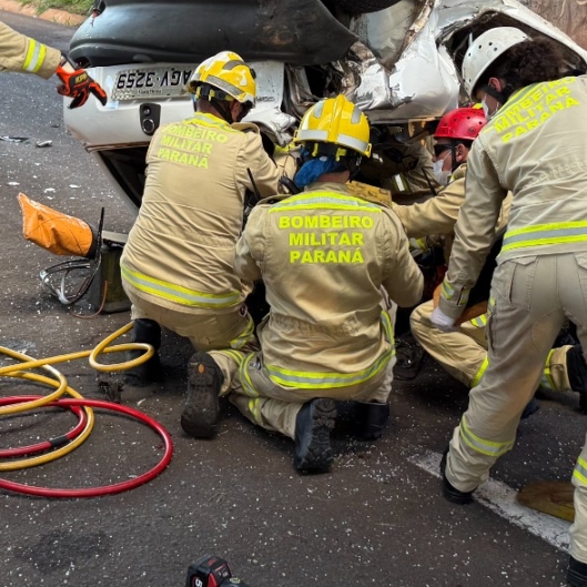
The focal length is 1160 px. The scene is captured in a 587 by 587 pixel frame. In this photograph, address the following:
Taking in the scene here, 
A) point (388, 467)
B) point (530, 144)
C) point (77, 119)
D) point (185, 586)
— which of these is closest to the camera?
point (185, 586)

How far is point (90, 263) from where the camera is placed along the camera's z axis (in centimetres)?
571

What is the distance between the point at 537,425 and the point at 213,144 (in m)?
1.62

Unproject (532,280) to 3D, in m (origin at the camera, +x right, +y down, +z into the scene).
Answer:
(0.68, -0.04, 3.36)

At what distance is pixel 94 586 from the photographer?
10.7ft

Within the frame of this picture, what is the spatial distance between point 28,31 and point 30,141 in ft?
21.7

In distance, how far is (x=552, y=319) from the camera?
340 cm

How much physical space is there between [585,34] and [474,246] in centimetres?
844

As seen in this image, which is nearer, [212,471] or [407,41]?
[212,471]

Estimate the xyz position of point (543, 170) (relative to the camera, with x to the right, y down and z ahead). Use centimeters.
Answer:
(73, -36, 340)

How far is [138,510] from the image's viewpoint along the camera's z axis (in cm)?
367

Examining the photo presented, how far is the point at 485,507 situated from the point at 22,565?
4.84ft

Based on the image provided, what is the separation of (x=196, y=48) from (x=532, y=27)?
1742 mm

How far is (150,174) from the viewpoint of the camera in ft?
14.9

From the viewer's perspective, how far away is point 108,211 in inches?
276

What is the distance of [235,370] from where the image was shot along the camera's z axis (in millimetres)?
4271

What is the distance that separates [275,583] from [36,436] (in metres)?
1.25

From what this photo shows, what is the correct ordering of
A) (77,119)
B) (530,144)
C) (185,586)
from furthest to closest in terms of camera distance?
(77,119) → (530,144) → (185,586)

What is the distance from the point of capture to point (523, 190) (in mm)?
3443

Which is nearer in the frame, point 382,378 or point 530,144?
point 530,144

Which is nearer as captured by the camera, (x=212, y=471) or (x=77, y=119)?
(x=212, y=471)

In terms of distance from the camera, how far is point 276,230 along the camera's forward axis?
156 inches

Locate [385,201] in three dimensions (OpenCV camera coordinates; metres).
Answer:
(0.35, -0.35, 4.39)
